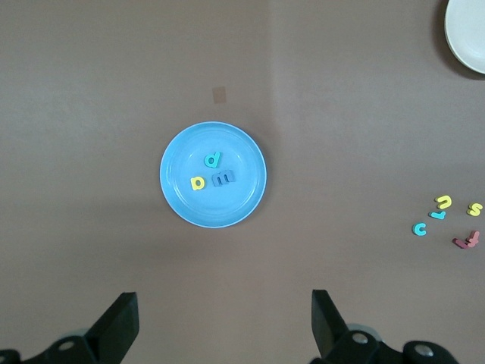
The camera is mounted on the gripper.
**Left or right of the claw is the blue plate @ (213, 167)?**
left

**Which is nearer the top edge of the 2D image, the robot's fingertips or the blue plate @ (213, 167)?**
the blue plate @ (213, 167)

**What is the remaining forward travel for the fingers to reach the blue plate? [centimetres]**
40.0

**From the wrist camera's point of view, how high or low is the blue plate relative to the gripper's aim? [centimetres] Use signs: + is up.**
6.2

